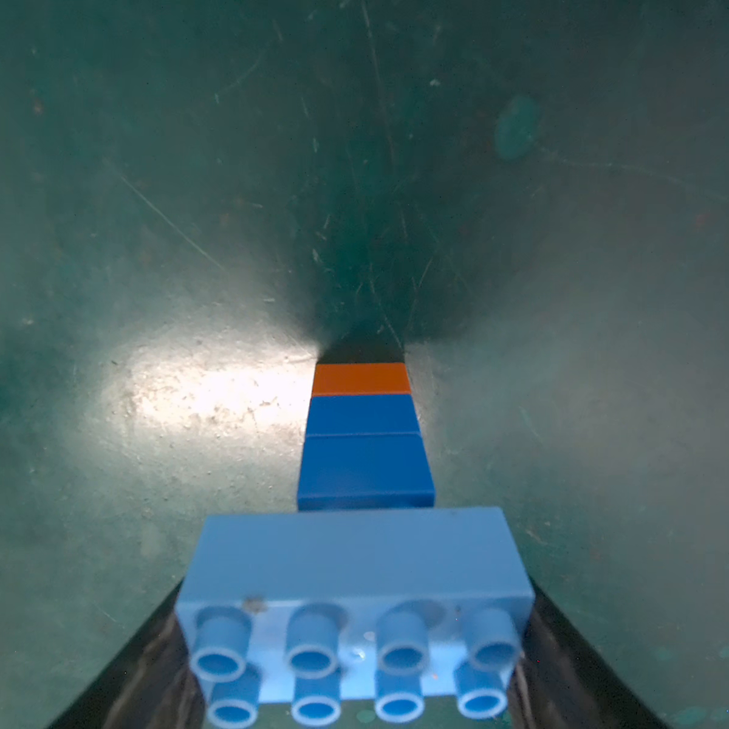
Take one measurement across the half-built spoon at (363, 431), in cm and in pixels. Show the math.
Physical size ≈ 3.1 cm
Opposite edges: (305, 433), (420, 430)
Size in pixels = √((420 - 305)² + (433 - 430)²) = 115 px
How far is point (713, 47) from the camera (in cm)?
11.0
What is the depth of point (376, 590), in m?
0.07
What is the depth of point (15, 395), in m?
0.15
